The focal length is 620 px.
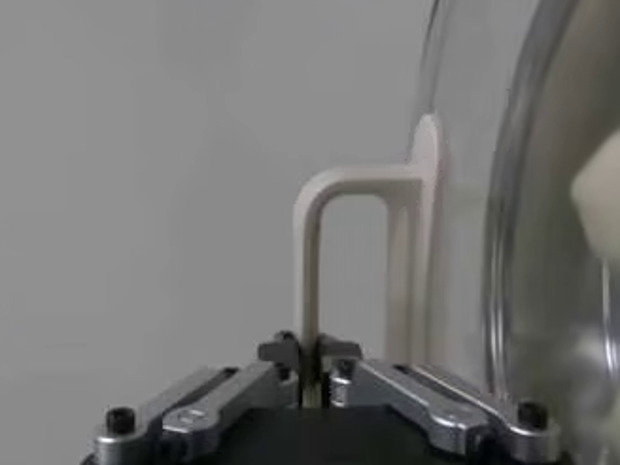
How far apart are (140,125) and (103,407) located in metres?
0.280

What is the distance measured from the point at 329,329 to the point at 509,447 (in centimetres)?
44.1

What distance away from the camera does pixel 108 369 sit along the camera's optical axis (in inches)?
23.68

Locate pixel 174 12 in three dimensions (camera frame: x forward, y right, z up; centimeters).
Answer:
(53.3, -12.0, 19.4)

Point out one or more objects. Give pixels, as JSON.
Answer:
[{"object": "lid", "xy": [552, 133]}]

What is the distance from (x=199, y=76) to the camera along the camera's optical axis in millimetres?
545

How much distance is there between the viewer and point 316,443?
16.0 cm

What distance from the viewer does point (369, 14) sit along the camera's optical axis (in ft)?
1.771

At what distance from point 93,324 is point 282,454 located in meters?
0.483

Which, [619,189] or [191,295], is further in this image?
[191,295]

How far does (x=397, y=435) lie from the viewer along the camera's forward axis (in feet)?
0.541

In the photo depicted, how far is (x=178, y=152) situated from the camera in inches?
22.02

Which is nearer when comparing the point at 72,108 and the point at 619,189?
the point at 619,189

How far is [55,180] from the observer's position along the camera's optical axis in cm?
56.1

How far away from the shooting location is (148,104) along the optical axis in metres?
0.549

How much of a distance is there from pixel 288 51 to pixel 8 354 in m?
0.395

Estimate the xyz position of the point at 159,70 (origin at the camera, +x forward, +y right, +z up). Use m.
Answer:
(0.544, -0.135, 0.145)

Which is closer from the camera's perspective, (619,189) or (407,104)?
(619,189)
